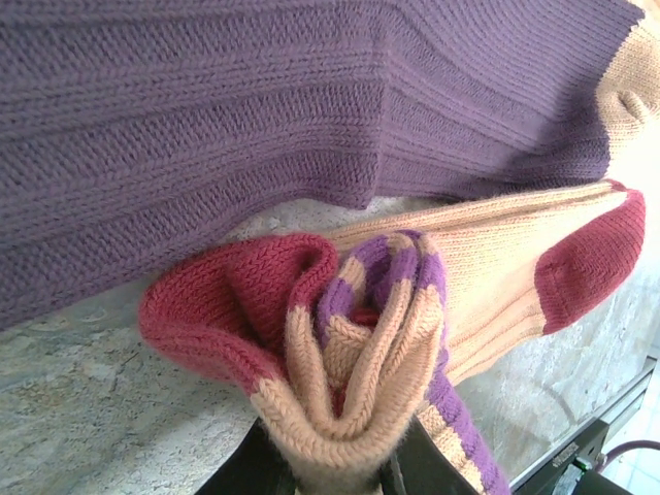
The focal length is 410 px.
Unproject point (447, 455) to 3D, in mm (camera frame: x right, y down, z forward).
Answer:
(28, 49, 95)

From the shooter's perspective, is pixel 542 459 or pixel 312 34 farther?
pixel 542 459

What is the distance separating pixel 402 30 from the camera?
0.278 feet

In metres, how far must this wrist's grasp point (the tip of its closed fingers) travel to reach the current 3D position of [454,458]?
0.033

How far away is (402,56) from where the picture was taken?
88 millimetres

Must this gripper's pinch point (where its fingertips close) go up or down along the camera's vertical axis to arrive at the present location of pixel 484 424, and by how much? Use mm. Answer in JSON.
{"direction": "down", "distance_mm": 56}

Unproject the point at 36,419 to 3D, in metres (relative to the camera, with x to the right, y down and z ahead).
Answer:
(-0.053, 0.031, 0.072)

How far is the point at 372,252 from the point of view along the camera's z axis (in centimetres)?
9.0

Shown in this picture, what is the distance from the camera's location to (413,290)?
0.268 feet

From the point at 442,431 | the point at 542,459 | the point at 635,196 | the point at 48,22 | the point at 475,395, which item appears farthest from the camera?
the point at 542,459

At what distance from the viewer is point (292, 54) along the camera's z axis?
7.1 centimetres

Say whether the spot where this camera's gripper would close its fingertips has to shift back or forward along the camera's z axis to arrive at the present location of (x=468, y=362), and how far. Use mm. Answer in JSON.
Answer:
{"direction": "forward", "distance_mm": 53}

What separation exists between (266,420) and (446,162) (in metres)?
0.085

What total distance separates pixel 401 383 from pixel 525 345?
171 millimetres

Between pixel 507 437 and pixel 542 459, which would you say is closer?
pixel 507 437

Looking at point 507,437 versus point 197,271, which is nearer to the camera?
point 197,271

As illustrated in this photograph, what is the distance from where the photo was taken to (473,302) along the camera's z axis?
5.04 inches

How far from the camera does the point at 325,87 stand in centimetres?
7.7

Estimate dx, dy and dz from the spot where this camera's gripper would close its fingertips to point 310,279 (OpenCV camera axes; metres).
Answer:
(-0.005, -0.027, -0.016)

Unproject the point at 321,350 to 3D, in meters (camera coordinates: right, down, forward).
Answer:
(-0.001, 0.019, 0.075)

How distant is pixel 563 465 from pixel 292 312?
1.108 feet

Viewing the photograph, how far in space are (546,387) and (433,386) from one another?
0.667 ft

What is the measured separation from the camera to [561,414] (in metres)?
0.295

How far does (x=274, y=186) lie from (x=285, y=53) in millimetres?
26

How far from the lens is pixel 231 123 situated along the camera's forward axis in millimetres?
71

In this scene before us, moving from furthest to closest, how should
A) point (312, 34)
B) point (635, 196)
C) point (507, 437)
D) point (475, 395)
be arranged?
point (507, 437)
point (475, 395)
point (635, 196)
point (312, 34)
